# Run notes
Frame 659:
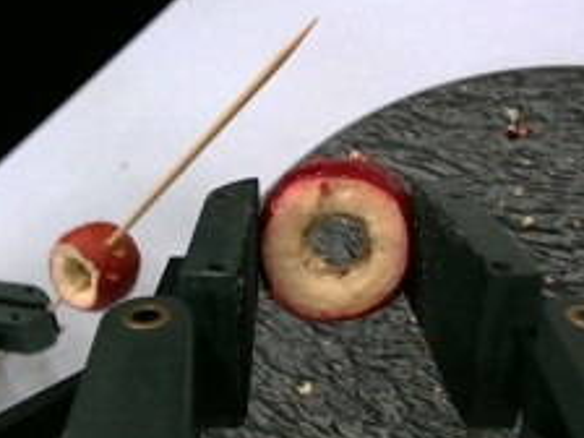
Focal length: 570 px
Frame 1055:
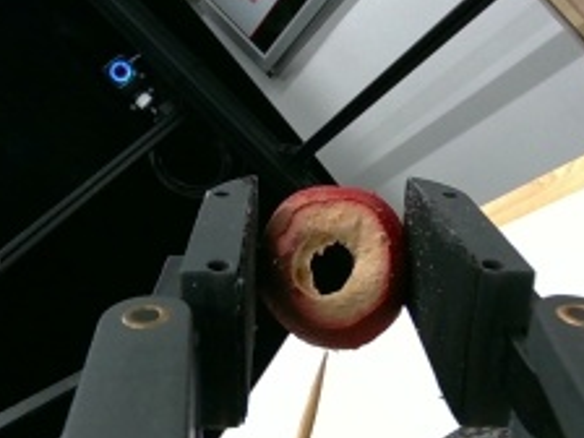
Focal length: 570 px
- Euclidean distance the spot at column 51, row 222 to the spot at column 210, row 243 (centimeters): 135.6
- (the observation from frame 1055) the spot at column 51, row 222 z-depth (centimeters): 132.3
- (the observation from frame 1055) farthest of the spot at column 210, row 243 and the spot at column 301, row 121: spot at column 301, row 121
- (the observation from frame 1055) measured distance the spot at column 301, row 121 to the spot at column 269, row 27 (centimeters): 31.4
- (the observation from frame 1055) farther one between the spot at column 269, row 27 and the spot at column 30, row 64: spot at column 269, row 27
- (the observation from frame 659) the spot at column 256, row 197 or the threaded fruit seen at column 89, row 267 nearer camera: spot at column 256, row 197
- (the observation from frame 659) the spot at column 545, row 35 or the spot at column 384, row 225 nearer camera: spot at column 384, row 225
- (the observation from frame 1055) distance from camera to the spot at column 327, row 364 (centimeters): 50.5
